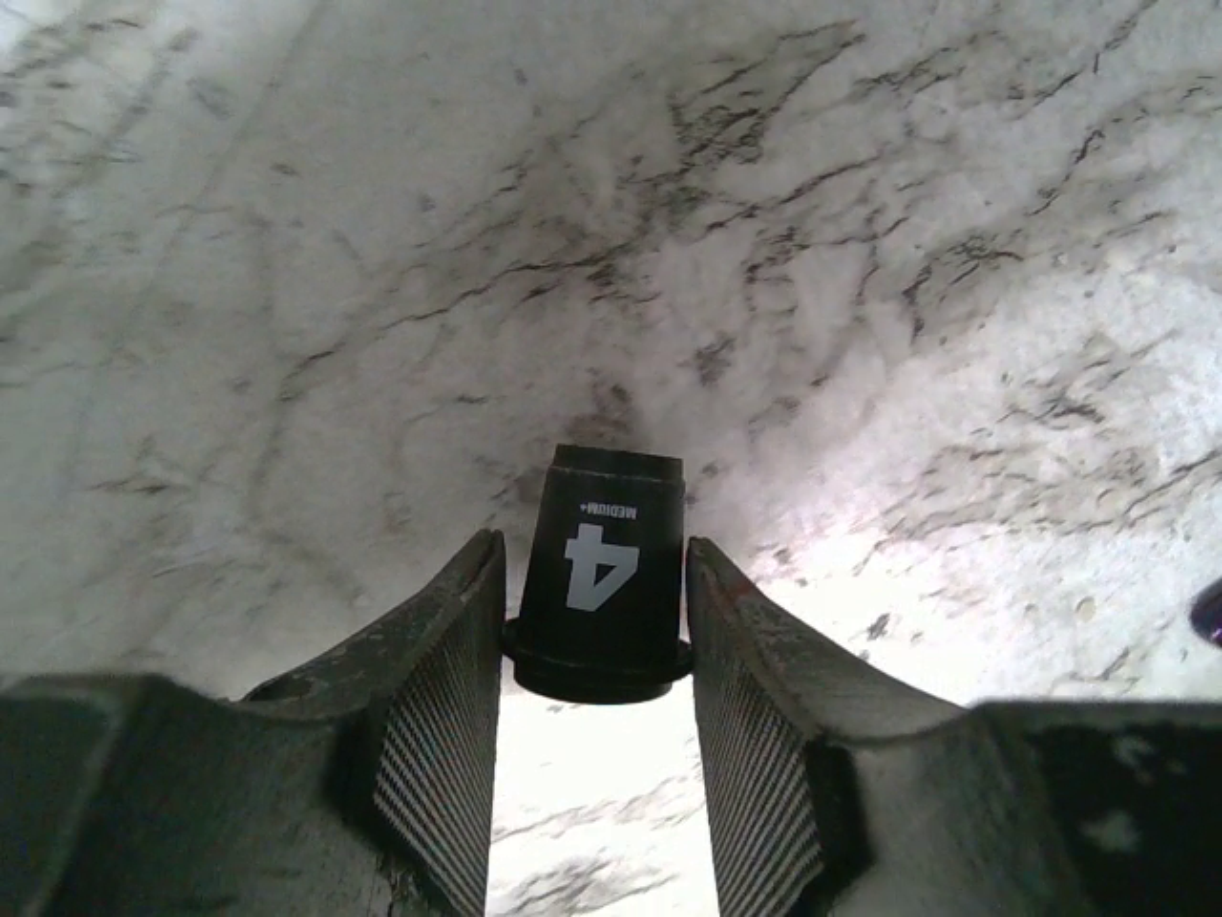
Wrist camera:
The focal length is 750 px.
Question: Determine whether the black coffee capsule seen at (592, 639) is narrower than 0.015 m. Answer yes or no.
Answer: no

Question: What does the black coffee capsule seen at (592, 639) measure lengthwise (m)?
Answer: 0.043

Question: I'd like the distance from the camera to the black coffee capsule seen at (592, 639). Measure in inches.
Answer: 4.9

